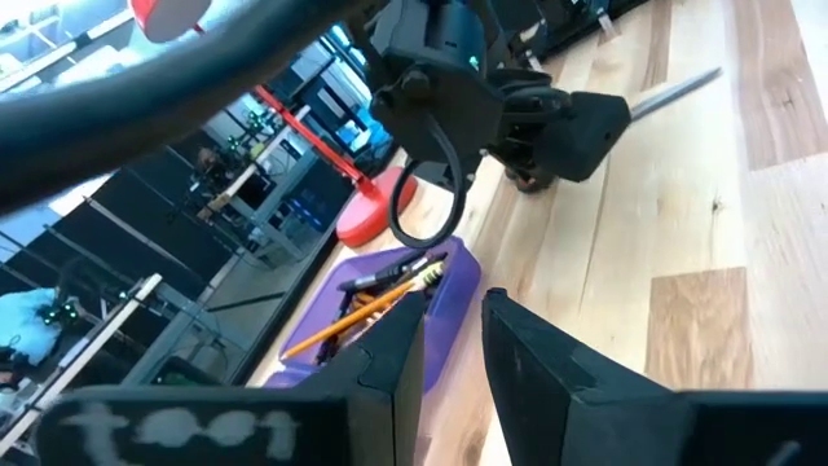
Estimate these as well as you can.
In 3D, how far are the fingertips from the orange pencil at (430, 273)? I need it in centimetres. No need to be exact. 26 centimetres.
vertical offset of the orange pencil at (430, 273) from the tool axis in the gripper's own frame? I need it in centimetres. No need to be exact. 10 centimetres down.
